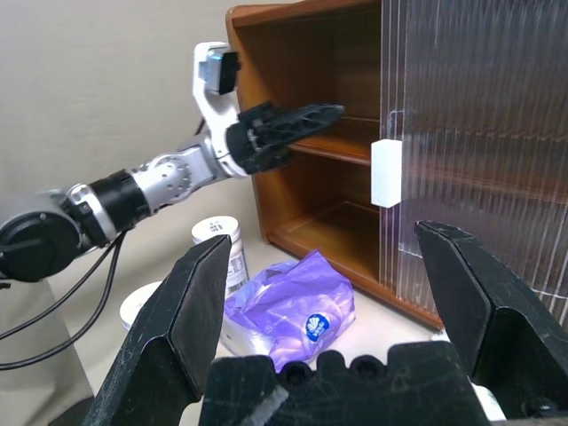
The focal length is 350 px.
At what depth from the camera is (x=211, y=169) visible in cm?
36.9

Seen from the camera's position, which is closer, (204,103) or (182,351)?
(182,351)

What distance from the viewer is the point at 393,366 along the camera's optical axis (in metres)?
0.06

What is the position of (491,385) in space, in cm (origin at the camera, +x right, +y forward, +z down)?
(4.5, 7.3, 3.6)

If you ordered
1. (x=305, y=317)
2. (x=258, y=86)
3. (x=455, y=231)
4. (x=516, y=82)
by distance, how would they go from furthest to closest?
1. (x=258, y=86)
2. (x=305, y=317)
3. (x=516, y=82)
4. (x=455, y=231)

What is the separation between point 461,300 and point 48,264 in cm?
31.3

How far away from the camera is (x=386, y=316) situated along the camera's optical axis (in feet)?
1.23

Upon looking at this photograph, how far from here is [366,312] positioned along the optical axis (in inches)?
15.10

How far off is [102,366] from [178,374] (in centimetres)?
30.8

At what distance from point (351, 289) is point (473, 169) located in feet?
0.52

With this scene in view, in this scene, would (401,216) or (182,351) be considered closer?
(182,351)

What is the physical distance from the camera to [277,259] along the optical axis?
1.650ft

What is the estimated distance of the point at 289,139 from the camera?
322 millimetres

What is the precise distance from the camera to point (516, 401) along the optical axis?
0.217 ft

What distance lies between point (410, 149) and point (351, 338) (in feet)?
0.64

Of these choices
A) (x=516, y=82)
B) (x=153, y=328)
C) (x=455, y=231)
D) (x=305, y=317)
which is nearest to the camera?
(x=153, y=328)

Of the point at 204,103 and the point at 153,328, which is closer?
the point at 153,328

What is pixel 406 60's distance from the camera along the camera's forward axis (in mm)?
262

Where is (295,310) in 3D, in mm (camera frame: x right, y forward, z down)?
(15, 321, 88)

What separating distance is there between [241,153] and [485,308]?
29.6 centimetres

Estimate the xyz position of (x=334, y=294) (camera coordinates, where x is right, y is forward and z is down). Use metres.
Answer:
(0.054, 0.339, 0.078)

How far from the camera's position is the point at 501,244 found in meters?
0.28

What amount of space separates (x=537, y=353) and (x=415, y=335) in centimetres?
31.5
